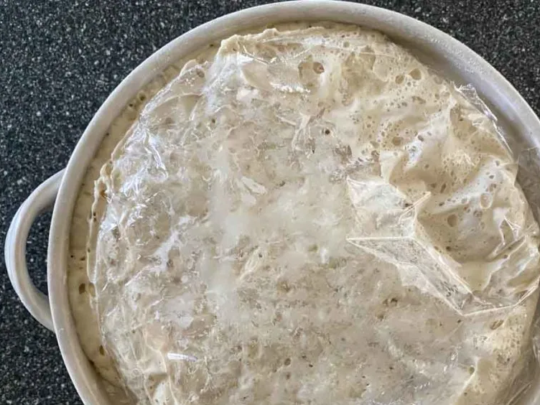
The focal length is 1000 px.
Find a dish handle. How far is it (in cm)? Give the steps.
Position in the image: (19, 248)
Opposite edges: (36, 320), (44, 181)
Apparent span = sqrt((44 - 36)^2 + (320 - 181)^2) = 139 px
True span ≈ 6.6 cm
Distance = focal length * true span / apparent span = 1000 * 6.6 / 139 = 47.5 cm
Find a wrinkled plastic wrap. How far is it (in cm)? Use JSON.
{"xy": [320, 270], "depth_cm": 44.1}
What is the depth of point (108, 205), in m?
0.460
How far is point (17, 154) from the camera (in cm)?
57.3
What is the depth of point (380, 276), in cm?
43.9
